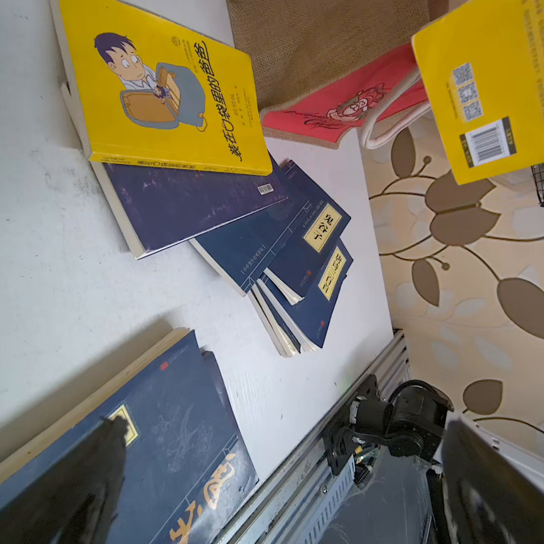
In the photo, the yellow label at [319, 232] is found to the right of the gripper.
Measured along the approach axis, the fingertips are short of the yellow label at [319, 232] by 36.4 cm.
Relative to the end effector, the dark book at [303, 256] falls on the right.
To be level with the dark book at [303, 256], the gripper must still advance 31.4 cm.
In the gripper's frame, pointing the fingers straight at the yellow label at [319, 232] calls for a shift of 5.1 cm to the right and 9.2 cm down.
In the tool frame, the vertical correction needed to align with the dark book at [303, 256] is 10.3 cm down.
